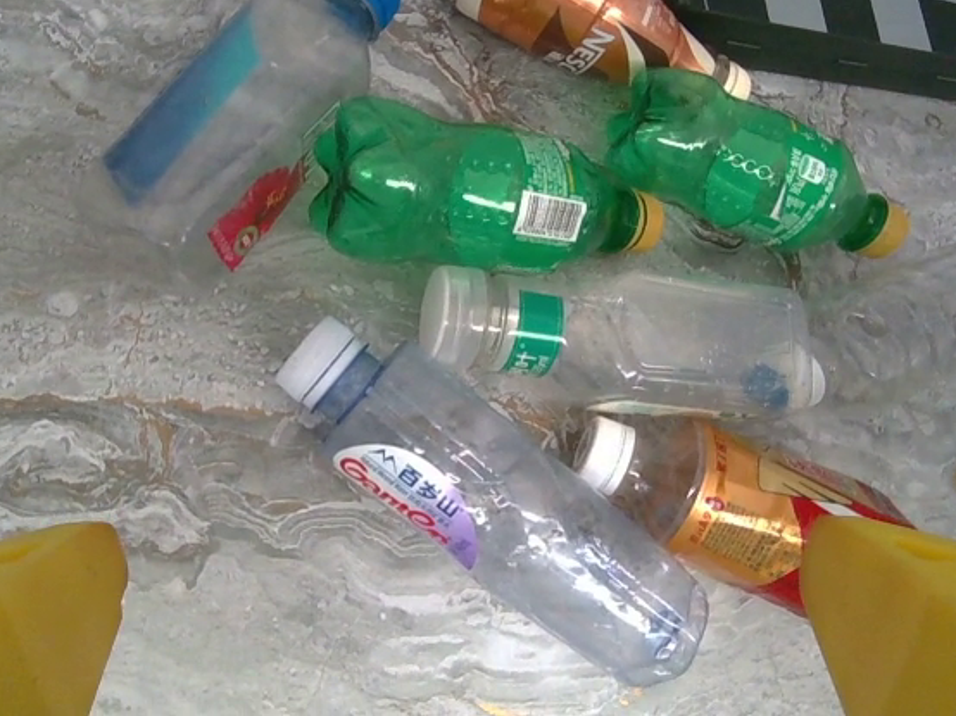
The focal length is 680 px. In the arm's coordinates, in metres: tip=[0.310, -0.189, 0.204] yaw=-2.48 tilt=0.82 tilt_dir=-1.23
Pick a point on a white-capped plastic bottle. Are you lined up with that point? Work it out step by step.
White-capped plastic bottle: pixel (413, 437)
Going straight down, the gripper lands at: (306, 541)
Error right in the image ≈ 0.028 m
Error up in the image ≈ 0.034 m
Image right, in the arm's axes = (cos(yaw), sin(yaw)) = (cos(-2.48), sin(-2.48)) = (-0.789, -0.614)
Image up, in the arm's axes = (-sin(yaw), cos(yaw)) = (0.614, -0.789)
Move = error right · image right + error up · image up = 0.028 · (-0.789, -0.614) + 0.034 · (0.614, -0.789) = (-0.001, -0.044) m
New position = tip + move = (0.310, -0.189) + (-0.001, -0.044) = (0.309, -0.233) m
Distance to move = √((-0.001)² + (-0.044)²) = 0.044 m
Lined up (within 0.02 m)? 0.044 ≥ 0.02, so no
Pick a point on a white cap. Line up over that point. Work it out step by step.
White cap: pixel (325, 354)
Going straight down, the gripper lands at: (306, 541)
Error right in the image ≈ -0.003 m
Error up in the image ≈ 0.063 m
Image right, in the arm's axes = (cos(yaw), sin(yaw)) = (cos(-2.48), sin(-2.48)) = (-0.789, -0.614)
Image up, in the arm's axes = (-sin(yaw), cos(yaw)) = (0.614, -0.789)
Move = error right · image right + error up · image up = -0.003 · (-0.789, -0.614) + 0.063 · (0.614, -0.789) = (0.041, -0.048) m
New position = tip + move = (0.310, -0.189) + (0.041, -0.048) = (0.351, -0.237) m
Distance to move = √(0.041² + (-0.048)²) = 0.063 m
Lined up already (within 0.02 m)? 0.063 ≥ 0.02, so no
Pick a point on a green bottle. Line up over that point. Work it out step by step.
Green bottle: pixel (428, 190)
Going straight down, the gripper lands at: (306, 541)
Error right in the image ≈ 0.029 m
Error up in the image ≈ 0.124 m
Image right, in the arm's axes = (cos(yaw), sin(yaw)) = (cos(-2.48), sin(-2.48)) = (-0.789, -0.614)
Image up, in the arm's axes = (-sin(yaw), cos(yaw)) = (0.614, -0.789)
Move = error right · image right + error up · image up = 0.029 · (-0.789, -0.614) + 0.124 · (0.614, -0.789) = (0.053, -0.116) m
New position = tip + move = (0.310, -0.189) + (0.053, -0.116) = (0.363, -0.305) m
Distance to move = √(0.053² + (-0.116)²) = 0.128 m
Lined up already (within 0.02 m)? 0.128 ≥ 0.02, so no
